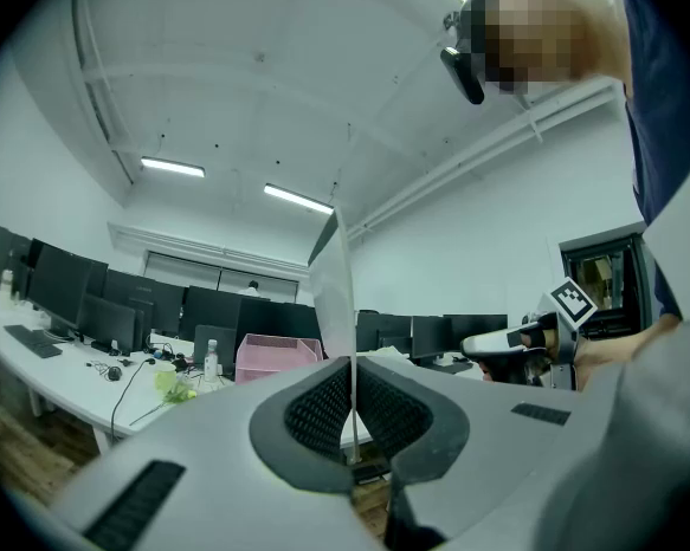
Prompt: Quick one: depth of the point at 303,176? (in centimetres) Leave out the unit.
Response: 284.5

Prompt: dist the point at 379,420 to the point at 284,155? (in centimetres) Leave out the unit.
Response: 318.7

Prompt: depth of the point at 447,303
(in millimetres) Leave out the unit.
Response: 2076

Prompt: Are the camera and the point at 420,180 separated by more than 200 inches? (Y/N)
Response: N.

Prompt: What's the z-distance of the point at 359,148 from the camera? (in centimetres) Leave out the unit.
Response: 222.7

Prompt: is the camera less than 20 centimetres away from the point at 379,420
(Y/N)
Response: Y.

